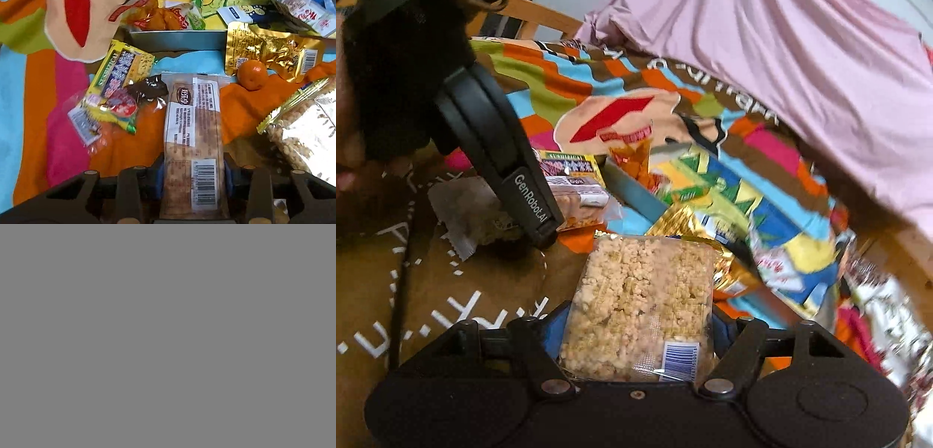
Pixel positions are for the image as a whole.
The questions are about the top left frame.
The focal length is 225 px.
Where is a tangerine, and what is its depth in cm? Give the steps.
Position in the image: (252, 75)
Edge pixels: (252, 59), (252, 90)
Apparent size = 90 − 59 = 31 px
Real size ≈ 3.4 cm
Distance from the camera = focal length × real size / apparent size = 225 × 3.4 / 31 = 24.7 cm
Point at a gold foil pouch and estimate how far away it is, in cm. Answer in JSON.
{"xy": [269, 51], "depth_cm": 24.4}
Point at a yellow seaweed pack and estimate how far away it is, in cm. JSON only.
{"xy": [123, 76], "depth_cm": 21.4}
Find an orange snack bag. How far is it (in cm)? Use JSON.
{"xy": [160, 18], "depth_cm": 25.1}
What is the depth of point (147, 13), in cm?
24.0
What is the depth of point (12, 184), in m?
0.118
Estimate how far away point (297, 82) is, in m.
0.248
